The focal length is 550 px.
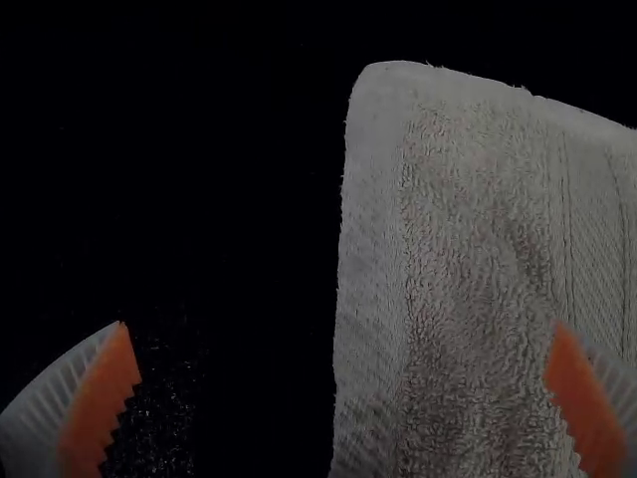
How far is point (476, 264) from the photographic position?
5.55 inches

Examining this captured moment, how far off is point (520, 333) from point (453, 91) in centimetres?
7.3

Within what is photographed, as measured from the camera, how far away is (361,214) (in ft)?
0.484

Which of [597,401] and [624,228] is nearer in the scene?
[597,401]

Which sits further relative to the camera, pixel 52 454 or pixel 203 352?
pixel 203 352

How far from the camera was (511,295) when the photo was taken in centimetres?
13.9

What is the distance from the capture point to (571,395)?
0.360ft

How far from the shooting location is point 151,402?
139mm

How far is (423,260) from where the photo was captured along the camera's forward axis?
0.465 ft

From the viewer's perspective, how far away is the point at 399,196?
0.147 metres

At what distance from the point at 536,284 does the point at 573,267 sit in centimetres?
1.3

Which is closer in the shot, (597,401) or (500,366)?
(597,401)

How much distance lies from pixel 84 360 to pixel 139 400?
0.130 ft

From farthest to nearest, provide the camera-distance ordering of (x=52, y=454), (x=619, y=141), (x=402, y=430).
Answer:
(x=619, y=141)
(x=402, y=430)
(x=52, y=454)

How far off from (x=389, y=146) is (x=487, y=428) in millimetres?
82

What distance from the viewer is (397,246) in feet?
0.470

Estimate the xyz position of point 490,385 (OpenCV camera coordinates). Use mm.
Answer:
(37, 35, 134)

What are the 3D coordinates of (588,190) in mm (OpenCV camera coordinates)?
(72, -17, 149)

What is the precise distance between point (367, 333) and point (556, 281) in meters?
0.054

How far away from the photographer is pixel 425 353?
5.34 inches

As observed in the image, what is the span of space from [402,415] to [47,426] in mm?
86

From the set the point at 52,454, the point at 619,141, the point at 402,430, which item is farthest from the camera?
the point at 619,141

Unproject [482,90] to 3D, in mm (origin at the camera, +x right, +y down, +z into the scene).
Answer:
(41, -48, 156)
